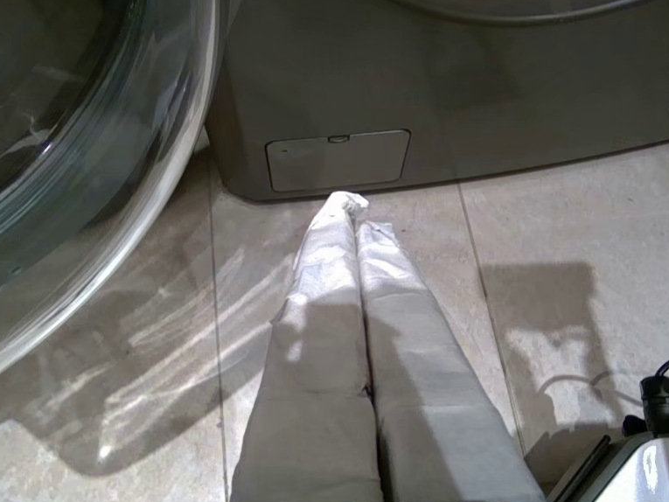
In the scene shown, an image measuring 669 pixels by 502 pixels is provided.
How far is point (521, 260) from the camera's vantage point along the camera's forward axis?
28.01 inches

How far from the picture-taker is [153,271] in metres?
0.696

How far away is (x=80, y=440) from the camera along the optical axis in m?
0.610

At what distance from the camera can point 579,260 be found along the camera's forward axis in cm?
71.3

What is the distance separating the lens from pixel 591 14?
0.508 m

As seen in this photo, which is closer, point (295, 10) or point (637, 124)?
point (295, 10)

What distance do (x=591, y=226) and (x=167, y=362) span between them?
0.548 meters

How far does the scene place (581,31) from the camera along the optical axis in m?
0.529

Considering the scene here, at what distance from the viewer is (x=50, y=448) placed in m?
0.606

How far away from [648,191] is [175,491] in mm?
683

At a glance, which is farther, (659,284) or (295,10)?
(659,284)

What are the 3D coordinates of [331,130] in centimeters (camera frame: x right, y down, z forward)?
(-0.5, -12.7, 59.9)

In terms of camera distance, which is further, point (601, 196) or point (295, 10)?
point (601, 196)

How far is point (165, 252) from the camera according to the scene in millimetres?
707

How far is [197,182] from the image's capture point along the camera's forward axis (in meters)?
0.749

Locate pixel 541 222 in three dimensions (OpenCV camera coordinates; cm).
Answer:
(25.9, -3.7, 73.4)

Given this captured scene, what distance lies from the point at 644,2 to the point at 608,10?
33 millimetres

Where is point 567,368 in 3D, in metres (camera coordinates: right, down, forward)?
(0.263, 0.133, 0.657)

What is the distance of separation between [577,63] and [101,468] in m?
0.647

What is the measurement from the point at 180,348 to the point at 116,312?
93mm

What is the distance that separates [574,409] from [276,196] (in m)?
0.422
